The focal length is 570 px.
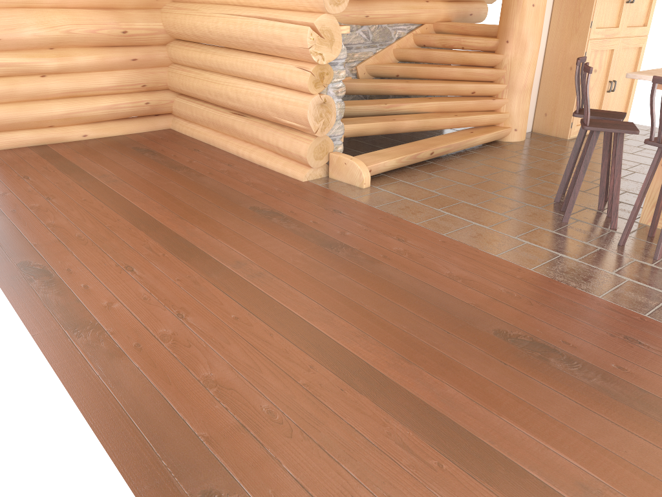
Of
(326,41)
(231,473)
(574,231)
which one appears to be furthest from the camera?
(326,41)

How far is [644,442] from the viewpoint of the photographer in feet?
8.47

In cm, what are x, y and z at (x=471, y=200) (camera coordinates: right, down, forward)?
(136, -46, 555)

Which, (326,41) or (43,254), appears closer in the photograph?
(43,254)

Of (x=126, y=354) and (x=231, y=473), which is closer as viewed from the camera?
(x=231, y=473)

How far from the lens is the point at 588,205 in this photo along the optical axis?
5506 mm

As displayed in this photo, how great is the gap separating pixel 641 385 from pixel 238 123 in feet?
17.0

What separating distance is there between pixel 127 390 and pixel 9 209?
3.06 m

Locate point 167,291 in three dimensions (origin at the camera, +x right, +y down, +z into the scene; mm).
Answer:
(-1069, 282, 3755)

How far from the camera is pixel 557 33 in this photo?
779 centimetres

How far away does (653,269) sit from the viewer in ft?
13.9

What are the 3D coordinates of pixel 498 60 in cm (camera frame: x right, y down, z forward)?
(220, -247, 753)

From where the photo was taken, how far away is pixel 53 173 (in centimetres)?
602

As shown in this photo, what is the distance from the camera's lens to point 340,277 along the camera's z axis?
13.1 ft

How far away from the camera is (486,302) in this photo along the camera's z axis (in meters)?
3.72

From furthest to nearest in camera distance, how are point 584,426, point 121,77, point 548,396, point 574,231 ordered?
1. point 121,77
2. point 574,231
3. point 548,396
4. point 584,426

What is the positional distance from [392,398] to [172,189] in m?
3.64

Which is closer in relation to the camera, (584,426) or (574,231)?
(584,426)

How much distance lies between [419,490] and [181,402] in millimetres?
1192

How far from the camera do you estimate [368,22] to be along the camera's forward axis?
7.42m

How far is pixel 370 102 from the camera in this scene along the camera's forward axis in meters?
7.14

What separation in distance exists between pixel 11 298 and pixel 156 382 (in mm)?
1403

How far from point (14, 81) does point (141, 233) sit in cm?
351
